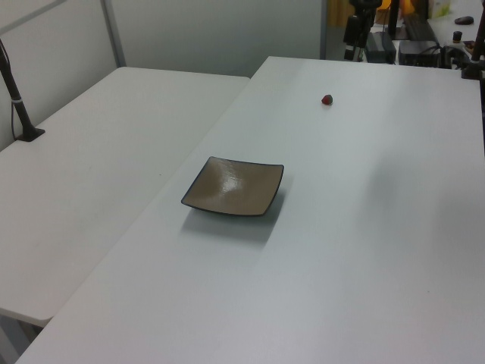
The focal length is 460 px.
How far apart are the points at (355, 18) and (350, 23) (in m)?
0.015
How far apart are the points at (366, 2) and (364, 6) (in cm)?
0.9
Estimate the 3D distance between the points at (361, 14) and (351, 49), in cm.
7.9
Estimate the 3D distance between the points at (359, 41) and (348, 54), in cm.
9.8
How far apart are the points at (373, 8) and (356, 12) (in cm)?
3.6
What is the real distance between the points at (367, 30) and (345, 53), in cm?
10.4
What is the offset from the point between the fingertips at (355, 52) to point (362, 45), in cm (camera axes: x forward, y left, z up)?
2.7, -2.5, 2.4
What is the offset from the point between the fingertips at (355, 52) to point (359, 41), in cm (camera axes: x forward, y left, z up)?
2.4, -1.7, 3.5
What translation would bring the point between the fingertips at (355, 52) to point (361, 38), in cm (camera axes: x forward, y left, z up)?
1.8, -2.1, 4.0
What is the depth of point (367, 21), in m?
1.047
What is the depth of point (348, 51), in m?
1.070
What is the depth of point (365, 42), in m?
1.140
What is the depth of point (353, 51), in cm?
107.2
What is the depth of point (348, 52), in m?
1.071
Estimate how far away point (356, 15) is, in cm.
103.6
